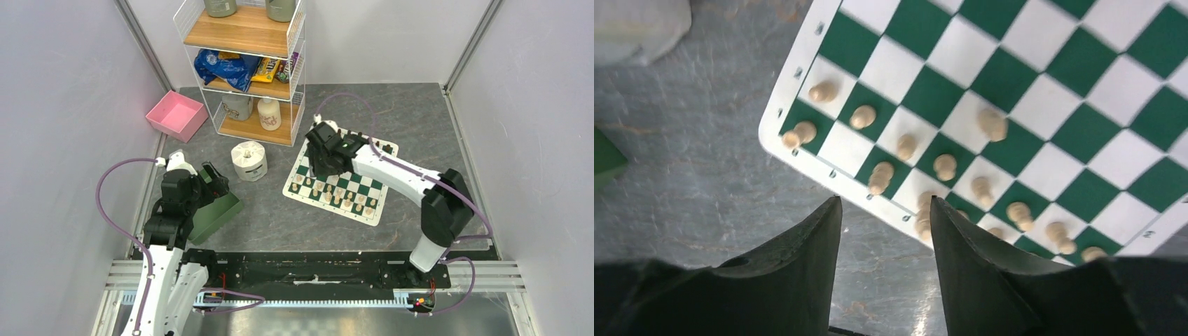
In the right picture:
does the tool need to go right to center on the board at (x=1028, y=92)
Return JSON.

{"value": true}

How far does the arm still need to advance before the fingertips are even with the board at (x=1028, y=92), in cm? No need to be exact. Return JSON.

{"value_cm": 10}

